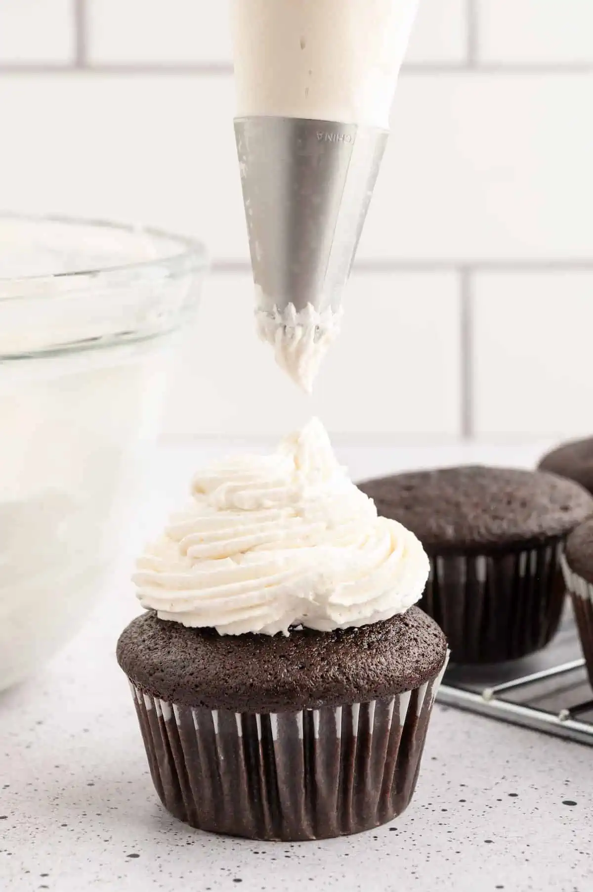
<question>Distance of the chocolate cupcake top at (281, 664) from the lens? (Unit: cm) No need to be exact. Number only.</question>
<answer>39</answer>
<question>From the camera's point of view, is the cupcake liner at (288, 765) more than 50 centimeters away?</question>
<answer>no</answer>
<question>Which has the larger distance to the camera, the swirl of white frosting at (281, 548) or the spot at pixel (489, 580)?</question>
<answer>spot at pixel (489, 580)</answer>
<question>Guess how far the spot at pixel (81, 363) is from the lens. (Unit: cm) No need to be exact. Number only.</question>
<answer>43</answer>
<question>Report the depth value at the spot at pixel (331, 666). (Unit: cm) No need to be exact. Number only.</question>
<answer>39</answer>
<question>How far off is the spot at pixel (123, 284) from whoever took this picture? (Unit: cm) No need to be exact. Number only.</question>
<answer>43</answer>
